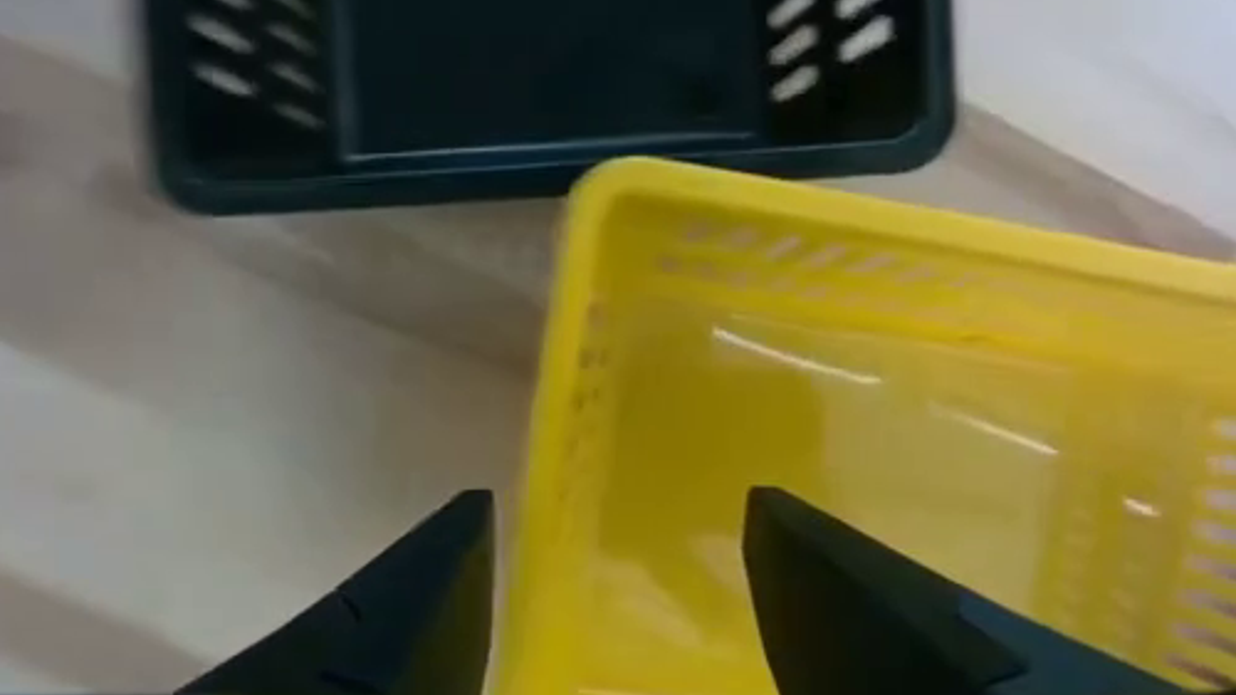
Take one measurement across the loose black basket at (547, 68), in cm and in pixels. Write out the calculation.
Physical size ≈ 11.4 cm
Edge pixels: (149, 85), (952, 85)
Size in the image = 952 − 149 = 803 px
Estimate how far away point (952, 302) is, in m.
0.136
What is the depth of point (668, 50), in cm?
17.1
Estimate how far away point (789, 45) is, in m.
0.156
